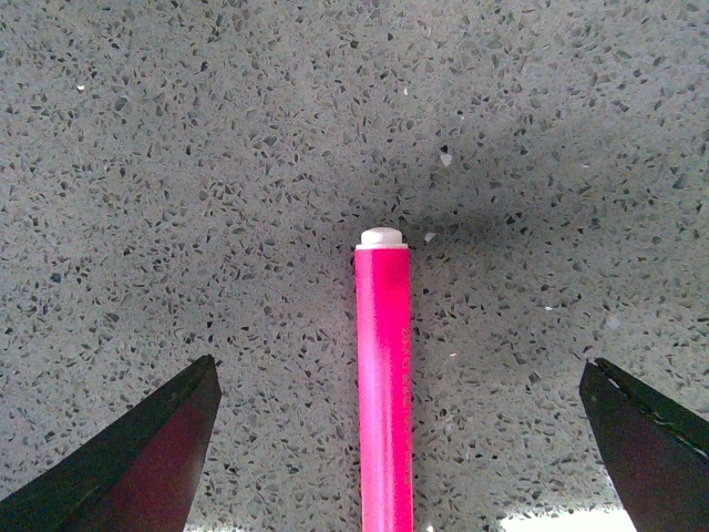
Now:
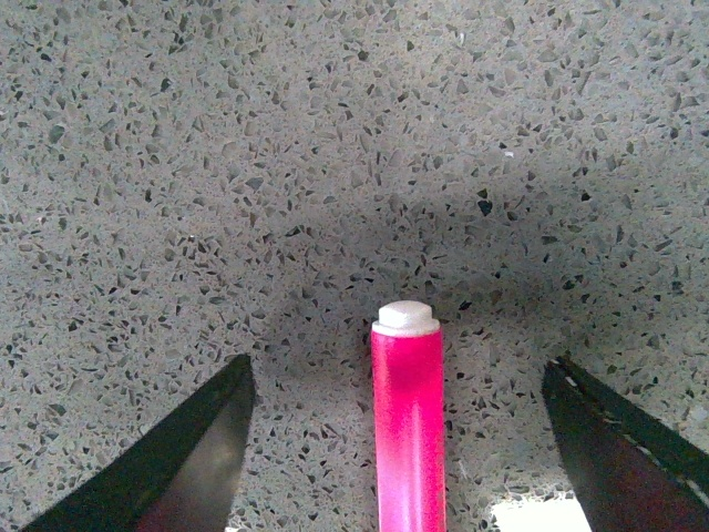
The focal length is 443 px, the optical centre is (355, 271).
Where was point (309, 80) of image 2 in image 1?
[313, 62]
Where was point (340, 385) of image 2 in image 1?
[332, 298]
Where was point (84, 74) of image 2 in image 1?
[143, 58]
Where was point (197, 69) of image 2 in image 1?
[229, 54]
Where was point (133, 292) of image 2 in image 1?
[174, 224]
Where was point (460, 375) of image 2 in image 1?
[425, 290]
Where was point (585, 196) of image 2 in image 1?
[523, 151]
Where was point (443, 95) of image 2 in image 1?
[414, 74]
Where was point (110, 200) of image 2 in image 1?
[159, 153]
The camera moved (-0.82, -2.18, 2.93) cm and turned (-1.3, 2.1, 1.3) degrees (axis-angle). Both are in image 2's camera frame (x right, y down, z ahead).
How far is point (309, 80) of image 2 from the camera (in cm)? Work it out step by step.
Match in image 1: (313, 62)
Lens distortion: small
Corrected for the turn = (313, 62) rotated by (1.3, -2.1, -1.3) degrees = (291, 50)
Parallax in y = 50 - 80 = -30 px
Pixels from centre = 50 - 271 = -221 px
Depth = (focal length * move down - pixels from centre * move ahead) / parallax = (443 * (-2.18) - (-221) * 2.93) / (-30) = (-965.74 - (-647.53)) / (-30) = -318.21 / (-30) = 10.6 cm
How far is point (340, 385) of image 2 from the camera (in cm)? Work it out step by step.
Match in image 1: (332, 298)
Lens distortion: small
Corrected for the turn = (332, 298) rotated by (1.3, -2.1, -1.3) degrees = (316, 289)
Parallax in y = 289 - 385 = -96 px
Pixels from centre = 289 - 271 = 18 px
Depth = (focal length * move down - pixels from centre * move ahead) / parallax = (443 * (-2.18) - 18 * 2.93) / (-96) = (-965.74 - 52.74) / (-96) = -1018.48 / (-96) = 10.6 cm
